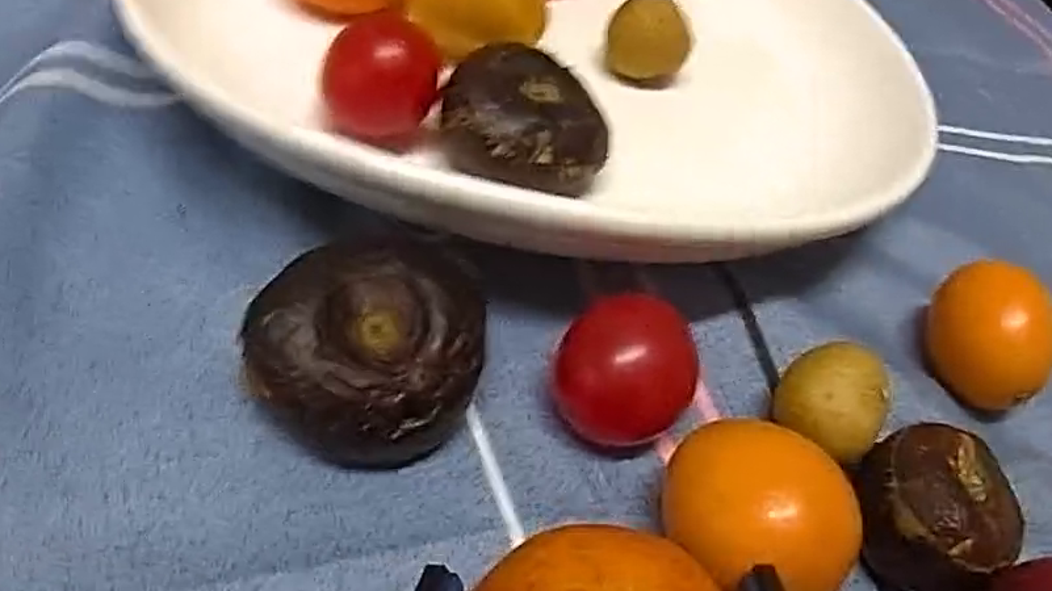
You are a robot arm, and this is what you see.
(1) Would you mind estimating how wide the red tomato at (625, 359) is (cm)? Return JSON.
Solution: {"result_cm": 2.8}
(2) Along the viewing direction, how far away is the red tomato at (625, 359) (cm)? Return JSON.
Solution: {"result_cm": 14.9}
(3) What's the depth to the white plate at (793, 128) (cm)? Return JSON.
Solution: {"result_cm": 24.7}
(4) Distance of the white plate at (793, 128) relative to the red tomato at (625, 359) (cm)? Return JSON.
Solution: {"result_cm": 13.9}
